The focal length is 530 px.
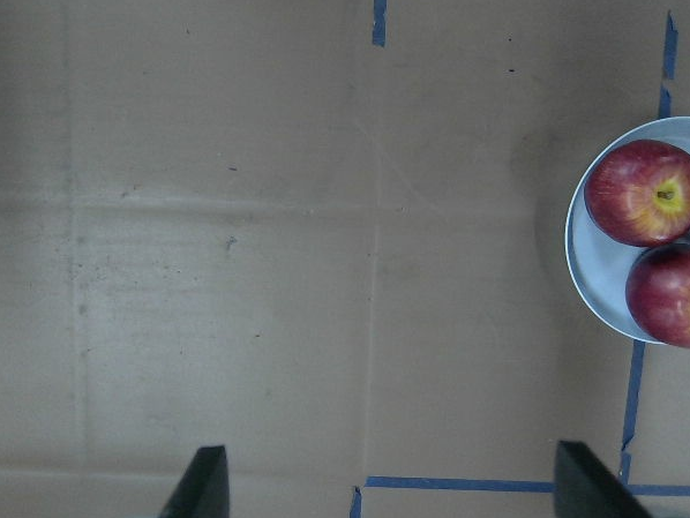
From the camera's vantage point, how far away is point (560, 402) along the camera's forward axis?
46.0 cm

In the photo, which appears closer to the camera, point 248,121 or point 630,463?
point 248,121

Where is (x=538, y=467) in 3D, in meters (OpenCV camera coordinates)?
(0.171, 0.185, 0.468)

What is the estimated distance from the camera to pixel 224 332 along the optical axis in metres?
0.453

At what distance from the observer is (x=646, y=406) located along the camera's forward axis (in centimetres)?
46.1

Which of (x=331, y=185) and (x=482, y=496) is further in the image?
(x=482, y=496)

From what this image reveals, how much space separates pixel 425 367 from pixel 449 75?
243 mm

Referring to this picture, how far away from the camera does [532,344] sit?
454mm

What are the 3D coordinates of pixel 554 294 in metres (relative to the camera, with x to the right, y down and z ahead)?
(0.177, 0.030, 0.449)

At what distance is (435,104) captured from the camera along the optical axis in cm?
43.0

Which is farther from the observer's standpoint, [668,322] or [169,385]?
[169,385]

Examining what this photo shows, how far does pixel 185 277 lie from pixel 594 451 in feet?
1.269

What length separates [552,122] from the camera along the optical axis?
431 millimetres

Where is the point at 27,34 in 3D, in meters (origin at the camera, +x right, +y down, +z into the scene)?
(-0.251, -0.178, 0.422)

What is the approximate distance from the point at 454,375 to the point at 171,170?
29.3 centimetres

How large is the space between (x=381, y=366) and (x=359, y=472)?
9.8cm

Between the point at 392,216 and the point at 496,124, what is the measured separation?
0.112 m

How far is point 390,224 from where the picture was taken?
44.2cm

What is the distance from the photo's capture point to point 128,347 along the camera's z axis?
45.5 cm

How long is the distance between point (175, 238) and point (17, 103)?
164 mm

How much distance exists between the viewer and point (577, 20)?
0.421 metres
